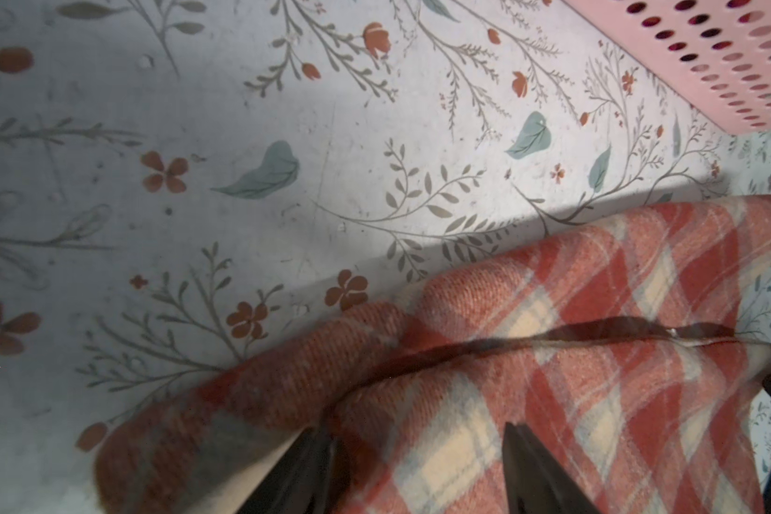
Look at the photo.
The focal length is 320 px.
hand-frame displacement to the pink basket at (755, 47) (inches; use signs: + is right and up and forward)	(7, 4, 6)
the cloth at (445, 360) side relative to gripper (left/right)	right
the cloth at (445, 360) depth (inches)	5
